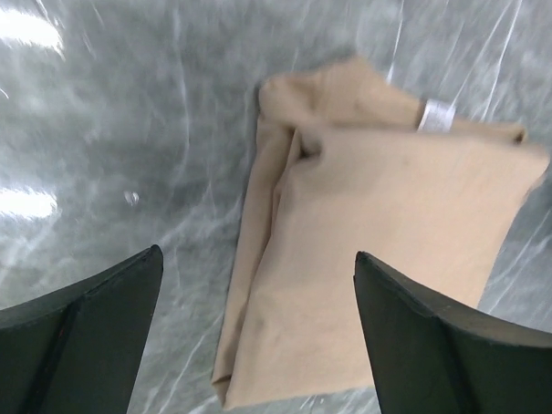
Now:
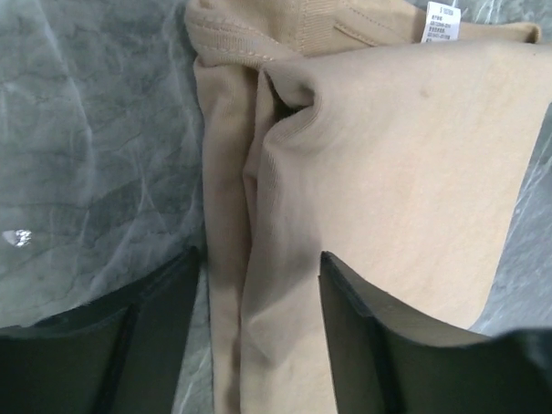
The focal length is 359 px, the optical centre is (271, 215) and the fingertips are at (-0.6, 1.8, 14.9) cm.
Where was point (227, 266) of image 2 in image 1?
[249, 252]
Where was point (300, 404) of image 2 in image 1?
[279, 370]
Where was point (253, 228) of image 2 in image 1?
[272, 229]
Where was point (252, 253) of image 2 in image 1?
[267, 247]
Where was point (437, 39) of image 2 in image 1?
[433, 125]
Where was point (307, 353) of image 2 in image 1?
[292, 332]
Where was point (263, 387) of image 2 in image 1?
[254, 343]
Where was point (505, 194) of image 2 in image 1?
[482, 256]
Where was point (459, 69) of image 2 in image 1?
[437, 150]
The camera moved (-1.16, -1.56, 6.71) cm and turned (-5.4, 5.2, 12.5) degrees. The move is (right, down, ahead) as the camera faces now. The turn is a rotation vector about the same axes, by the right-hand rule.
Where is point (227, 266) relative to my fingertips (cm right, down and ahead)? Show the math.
Same point in image 1: (249, 252)
Lens distortion: small
Corrected for the turn = (249, 252) rotated by (5.4, -5.2, -12.5) degrees = (221, 226)
Disparity in y = 226 − 266 = -40 px
Pixels from centre = 226 − 215 = 11 px
Depth = (focal length × move down − pixels from centre × move ahead) / disparity = (359 × (-1.56) − 11 × 6.71) / (-40) = (-560.04 − 73.81) / (-40) = -633.85 / (-40) = 15.8 cm
Right of the camera = (x − centre x) × depth / focal length = (227 − 271) × 15.8 / 359 = -1.9 cm
Down from the camera = (y − centre y) × depth / focal length = (266 − 215) × 15.8 / 359 = 2.2 cm
From the fingertips = (right, down, depth) − fingertips = (-1.9, 2.2, 15.8) − (-0.6, 1.8, 14.9) = (-1.3, 0.4, 0.9) cm
If I closed now, would that point be between the fingertips? yes
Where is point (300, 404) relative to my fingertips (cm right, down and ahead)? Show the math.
Same point in image 1: (279, 370)
Lens distortion: small
Corrected for the turn = (279, 370) rotated by (5.4, -5.2, -12.5) degrees = (275, 330)
Disparity in y = 330 − 404 = -74 px
Pixels from centre = 330 − 215 = 115 px
Depth = (focal length × move down − pixels from centre × move ahead) / disparity = (359 × (-1.56) − 115 × 6.71) / (-74) = (-560.04 − 771.65) / (-74) = -1331.69 / (-74) = 18.0 cm
Right of the camera = (x − centre x) × depth / focal length = (300 − 271) × 18.0 / 359 = 1.5 cm
Down from the camera = (y − centre y) × depth / focal length = (404 − 215) × 18.0 / 359 = 9.5 cm
From the fingertips = (right, down, depth) − fingertips = (1.5, 9.5, 18.0) − (-0.6, 1.8, 14.9) = (2.1, 7.7, 3.1) cm
If I closed now, would that point be between the fingertips? no
